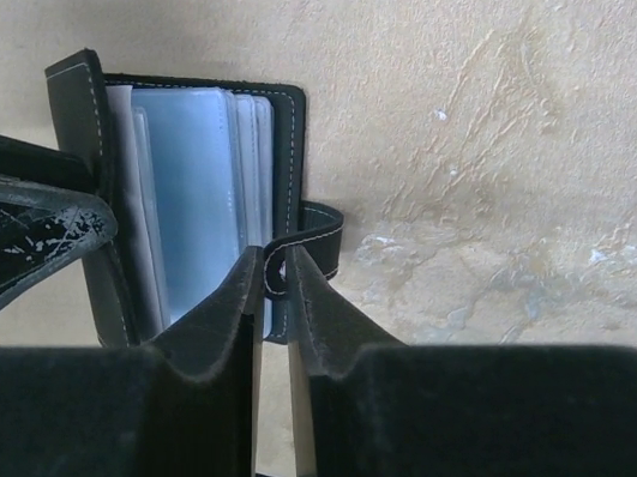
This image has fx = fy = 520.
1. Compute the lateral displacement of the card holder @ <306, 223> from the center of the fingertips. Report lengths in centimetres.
Right 1.1 cm
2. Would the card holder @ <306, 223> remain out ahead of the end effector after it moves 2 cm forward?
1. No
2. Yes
2. Yes
